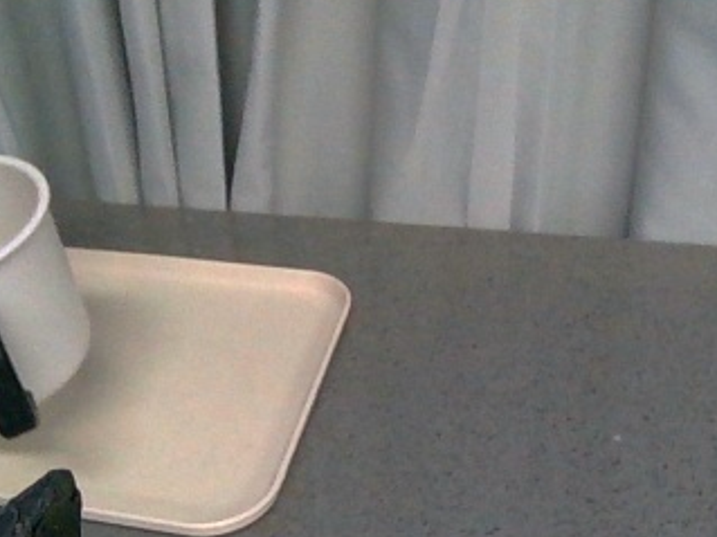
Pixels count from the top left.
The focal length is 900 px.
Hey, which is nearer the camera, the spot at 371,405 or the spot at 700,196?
The spot at 371,405

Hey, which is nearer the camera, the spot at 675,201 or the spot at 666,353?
The spot at 666,353

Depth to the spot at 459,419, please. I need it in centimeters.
47.8 cm

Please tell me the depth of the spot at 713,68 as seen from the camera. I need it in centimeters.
54.4 cm

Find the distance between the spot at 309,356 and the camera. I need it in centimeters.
53.1 cm

